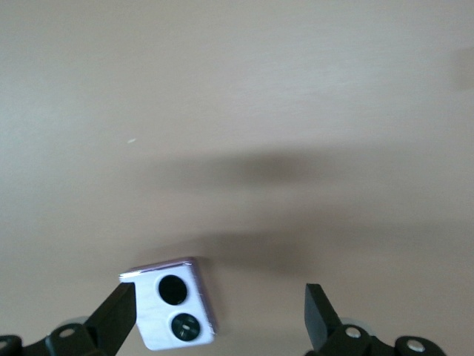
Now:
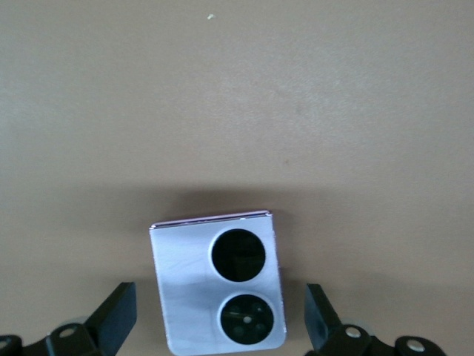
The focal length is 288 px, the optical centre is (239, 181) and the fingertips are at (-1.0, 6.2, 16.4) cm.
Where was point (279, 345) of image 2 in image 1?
[210, 341]
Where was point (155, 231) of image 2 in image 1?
[122, 278]
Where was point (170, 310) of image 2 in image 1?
[141, 324]
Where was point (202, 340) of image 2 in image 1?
[163, 340]
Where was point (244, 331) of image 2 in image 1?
[185, 334]
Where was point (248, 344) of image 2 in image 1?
[189, 341]
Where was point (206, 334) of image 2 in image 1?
[164, 337]
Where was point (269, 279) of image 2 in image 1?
[194, 302]
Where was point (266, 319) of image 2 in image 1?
[196, 326]
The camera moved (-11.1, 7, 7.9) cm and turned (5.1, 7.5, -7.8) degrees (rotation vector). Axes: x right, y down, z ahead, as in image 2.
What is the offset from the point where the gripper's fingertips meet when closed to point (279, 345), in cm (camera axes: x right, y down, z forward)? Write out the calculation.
In image 1: (210, 341)
Lens distortion: small
Corrected for the turn = (210, 341) rotated by (-5.1, -7.5, 7.8) degrees = (143, 373)
Parallax in x = 143 - 279 = -136 px
Pixels from centre = 143 - 239 = -96 px
Depth = (focal length × move right - pixels from centre × move ahead) / parallax = (288 × (-11.1) - (-96) × 7.9) / (-136) = (-3196.8 - (-758.4)) / (-136) = -2438.4 / (-136) = 17.9 cm
Right of the camera = (x - centre x) × depth / focal length = (279 - 239) × 17.9 / 288 = 2.5 cm
Down from the camera = (y - centre y) × depth / focal length = (345 - 181) × 17.9 / 288 = 10.2 cm
From the fingertips = (right, down, depth) - fingertips = (2.5, 10.2, 17.9) - (-1.0, 6.2, 16.4) = (3.5, 4.0, 1.5) cm
Would the fingertips close on that exact spot? no
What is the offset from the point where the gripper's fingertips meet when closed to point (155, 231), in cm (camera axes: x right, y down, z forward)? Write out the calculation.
In image 1: (122, 278)
Lens distortion: small
Corrected for the turn = (122, 278) rotated by (-5.1, -7.5, 7.8) degrees = (55, 294)
Parallax in x = 55 - 155 = -100 px
Pixels from centre = 55 - 239 = -184 px
Depth = (focal length × move right - pixels from centre × move ahead) / parallax = (288 × (-11.1) - (-184) × 7.9) / (-100) = (-3196.8 - (-1453.6)) / (-100) = -1743.2 / (-100) = 17.4 cm
Right of the camera = (x - centre x) × depth / focal length = (155 - 239) × 17.4 / 288 = -5.1 cm
Down from the camera = (y - centre y) × depth / focal length = (231 - 181) × 17.4 / 288 = 3.0 cm
From the fingertips = (right, down, depth) - fingertips = (-5.1, 3.0, 17.4) - (-1.0, 6.2, 16.4) = (-4.1, -3.2, 1.0) cm
Would the fingertips close on that exact spot? no
